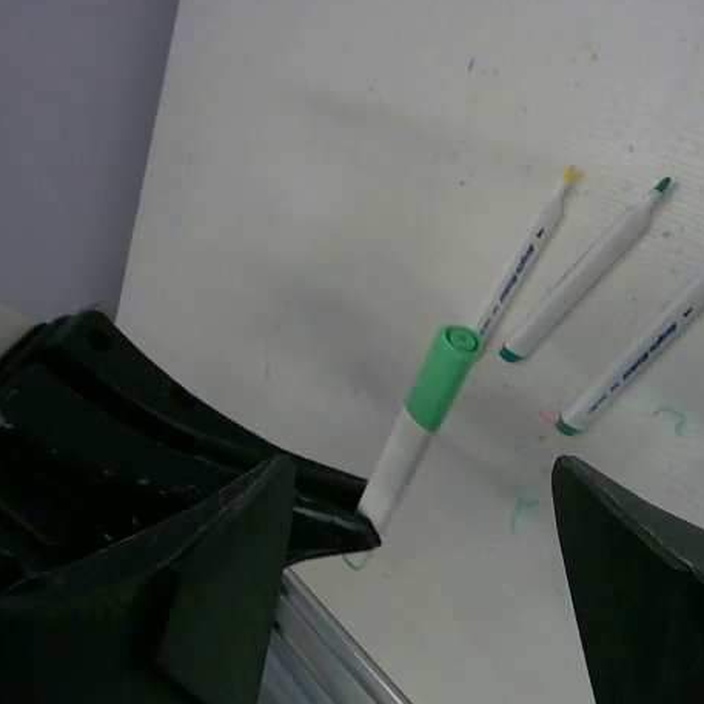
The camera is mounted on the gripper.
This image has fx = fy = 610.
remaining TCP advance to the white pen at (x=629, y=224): 13.7 cm
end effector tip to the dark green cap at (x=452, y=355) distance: 2.3 cm
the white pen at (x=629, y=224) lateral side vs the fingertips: right
